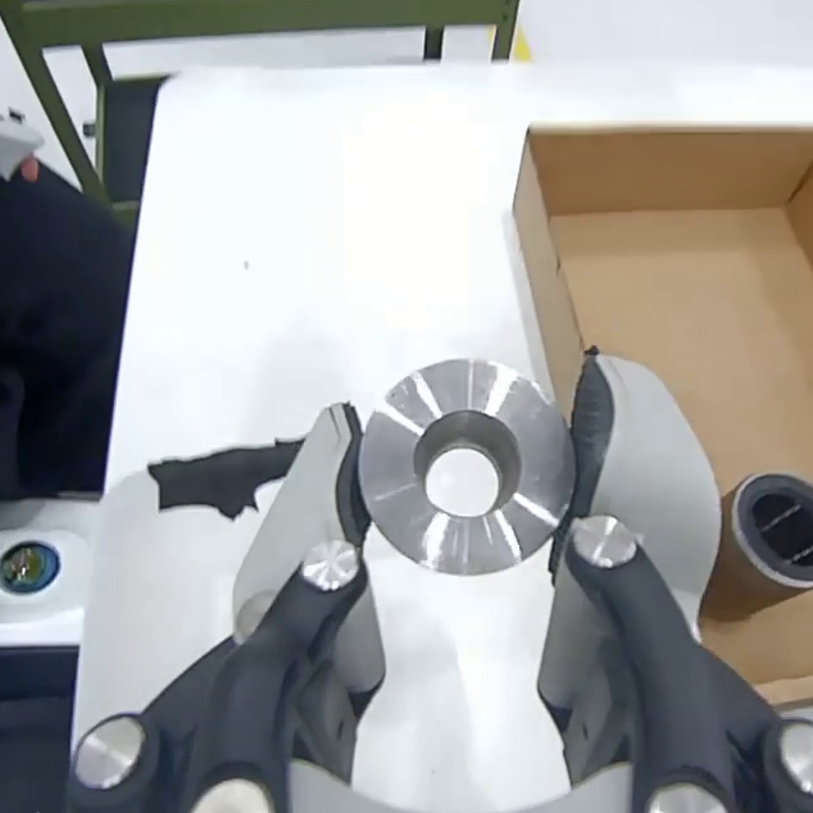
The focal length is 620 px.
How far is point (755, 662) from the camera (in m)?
0.29
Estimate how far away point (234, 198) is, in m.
0.41
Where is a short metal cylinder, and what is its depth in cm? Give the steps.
Pixel: (780, 523)
Opposite edges: (769, 606), (794, 476)
Size in the image = sqrt((794 - 769)^2 + (606 - 476)^2) = 132 px
Actual size: about 5.6 cm
Distance from the camera = focal length * actual size / size in the image = 620 * 5.6 / 132 = 26.3 cm
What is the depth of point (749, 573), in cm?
24.6
